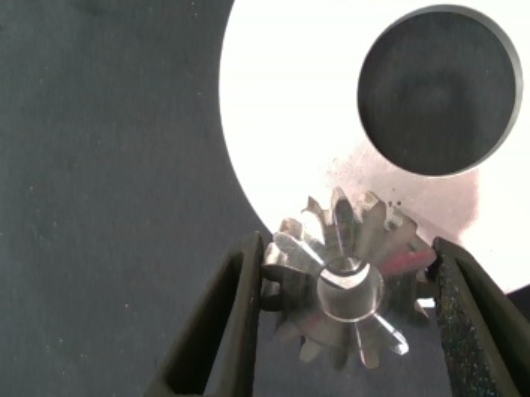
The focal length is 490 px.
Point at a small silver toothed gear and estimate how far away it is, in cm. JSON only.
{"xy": [346, 253], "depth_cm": 10.7}
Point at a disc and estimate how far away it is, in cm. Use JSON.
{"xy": [523, 207], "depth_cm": 15.6}
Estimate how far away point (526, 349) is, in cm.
8.8
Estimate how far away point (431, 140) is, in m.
0.158
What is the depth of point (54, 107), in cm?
16.4
